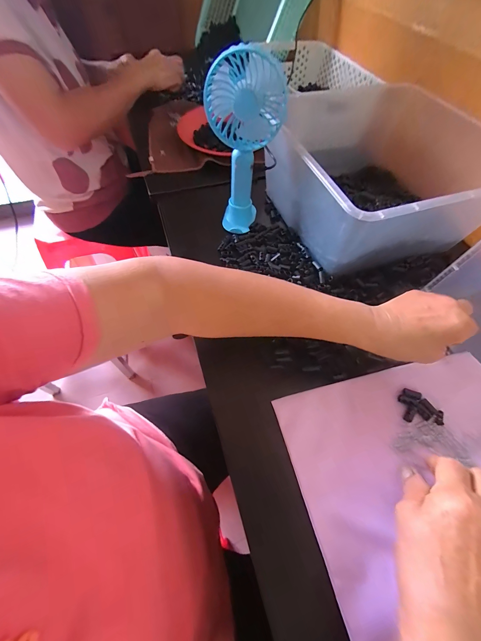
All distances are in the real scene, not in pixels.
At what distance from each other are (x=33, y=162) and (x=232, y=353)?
2.225ft

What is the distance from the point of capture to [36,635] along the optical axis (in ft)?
0.490

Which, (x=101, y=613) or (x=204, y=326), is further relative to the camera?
(x=204, y=326)

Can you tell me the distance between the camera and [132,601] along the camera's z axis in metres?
0.197

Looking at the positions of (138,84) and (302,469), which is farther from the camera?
(138,84)

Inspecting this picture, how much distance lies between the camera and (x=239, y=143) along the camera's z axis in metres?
0.382

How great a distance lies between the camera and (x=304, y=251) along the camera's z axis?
1.348 feet

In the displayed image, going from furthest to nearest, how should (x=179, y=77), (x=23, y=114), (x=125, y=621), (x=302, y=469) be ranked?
1. (x=179, y=77)
2. (x=23, y=114)
3. (x=302, y=469)
4. (x=125, y=621)

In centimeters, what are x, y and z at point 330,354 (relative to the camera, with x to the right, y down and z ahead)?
(11.5, 4.3, 33.7)

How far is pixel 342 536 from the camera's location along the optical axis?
0.244 m

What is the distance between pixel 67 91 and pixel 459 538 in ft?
2.692

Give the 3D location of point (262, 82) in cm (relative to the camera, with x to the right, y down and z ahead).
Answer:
(2.6, -28.3, 31.5)

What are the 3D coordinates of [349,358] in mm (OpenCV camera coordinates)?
(137, 47, 334)

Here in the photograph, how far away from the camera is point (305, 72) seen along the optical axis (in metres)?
0.720

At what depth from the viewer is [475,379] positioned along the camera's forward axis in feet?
1.037

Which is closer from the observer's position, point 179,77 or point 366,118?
point 366,118

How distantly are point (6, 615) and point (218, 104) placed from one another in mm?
476

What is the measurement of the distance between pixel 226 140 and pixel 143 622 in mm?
513

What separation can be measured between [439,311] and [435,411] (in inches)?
4.77

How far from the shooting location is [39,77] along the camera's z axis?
1.550 feet

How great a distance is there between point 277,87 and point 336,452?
428 mm

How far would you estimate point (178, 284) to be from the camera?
0.866ft

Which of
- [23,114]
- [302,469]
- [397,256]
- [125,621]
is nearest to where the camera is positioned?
[125,621]
